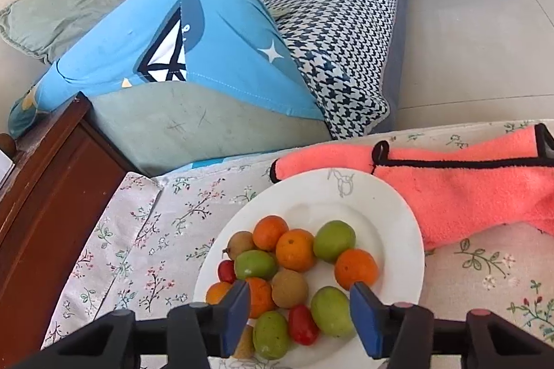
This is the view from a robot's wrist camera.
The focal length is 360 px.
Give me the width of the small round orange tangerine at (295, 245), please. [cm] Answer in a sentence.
The breadth of the small round orange tangerine at (295, 245) is about 3 cm.

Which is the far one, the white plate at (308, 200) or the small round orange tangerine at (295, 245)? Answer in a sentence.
Measured from the camera, the farther of the white plate at (308, 200) and the small round orange tangerine at (295, 245) is the white plate.

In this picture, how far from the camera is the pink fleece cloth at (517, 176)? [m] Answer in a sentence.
Looking through the camera, the pink fleece cloth at (517, 176) is about 0.20 m away.

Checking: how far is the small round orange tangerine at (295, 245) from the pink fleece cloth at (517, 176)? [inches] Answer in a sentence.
The distance of the small round orange tangerine at (295, 245) from the pink fleece cloth at (517, 176) is about 7 in.

